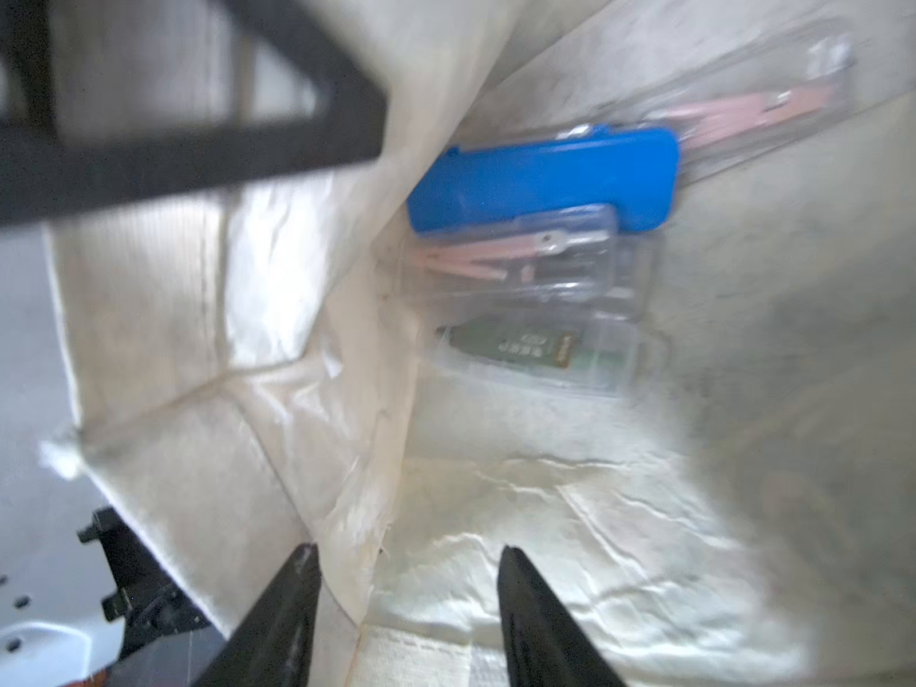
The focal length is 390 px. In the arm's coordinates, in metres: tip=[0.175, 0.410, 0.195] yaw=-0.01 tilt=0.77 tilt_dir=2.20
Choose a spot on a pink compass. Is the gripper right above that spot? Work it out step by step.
Pink compass: at (526, 268)
Spot straight below the gripper: (539, 476)
Offset right in the image ≈ -0.009 m
Offset up in the image ≈ 0.112 m
Image right, in the arm's axes = (cos(yaw), sin(yaw)) = (cos(-0.01), sin(-0.01)) = (1.000, -0.010)
Image up, in the arm's axes = (-sin(yaw), cos(yaw)) = (0.010, 1.000)
Move = offset right × image right + offset up × image up = -0.009 × (1.000, -0.010) + 0.112 × (0.010, 1.000) = (-0.008, 0.112) m
Target = tip + move = (0.175, 0.410) + (-0.008, 0.112) = (0.167, 0.522) m
Distance to move = √((-0.008)² + 0.112²) = 0.112 m
Lined up (within 0.02 m)? 0.112 ≥ 0.02, so no
